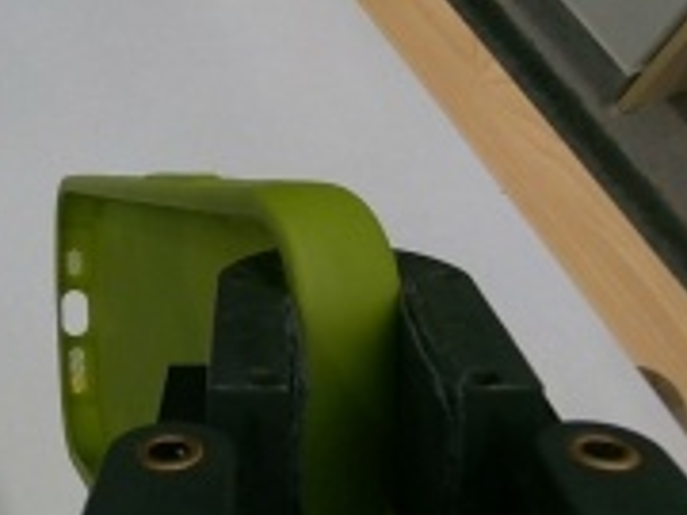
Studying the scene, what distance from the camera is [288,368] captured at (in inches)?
3.06

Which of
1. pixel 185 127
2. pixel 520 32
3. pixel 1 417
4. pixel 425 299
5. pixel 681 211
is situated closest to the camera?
pixel 425 299

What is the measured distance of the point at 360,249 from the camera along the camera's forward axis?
0.095m

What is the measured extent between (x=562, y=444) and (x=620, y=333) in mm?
457

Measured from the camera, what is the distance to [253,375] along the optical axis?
7.6 centimetres

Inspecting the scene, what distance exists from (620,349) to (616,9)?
4.188 ft

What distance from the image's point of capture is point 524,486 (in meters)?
0.072

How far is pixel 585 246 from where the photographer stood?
0.535m

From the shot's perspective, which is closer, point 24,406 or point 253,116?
point 24,406

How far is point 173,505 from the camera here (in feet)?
0.201

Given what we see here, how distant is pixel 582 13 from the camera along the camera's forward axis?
1648mm

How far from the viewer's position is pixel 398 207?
476 mm

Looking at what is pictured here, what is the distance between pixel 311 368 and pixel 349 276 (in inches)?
0.44

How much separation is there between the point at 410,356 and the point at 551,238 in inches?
17.94

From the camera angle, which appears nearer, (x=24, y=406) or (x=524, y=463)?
(x=524, y=463)

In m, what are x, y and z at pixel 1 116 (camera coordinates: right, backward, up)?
(-0.179, -0.418, 0.074)

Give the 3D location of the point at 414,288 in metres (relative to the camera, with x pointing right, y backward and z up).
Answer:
(0.008, -0.096, -0.004)
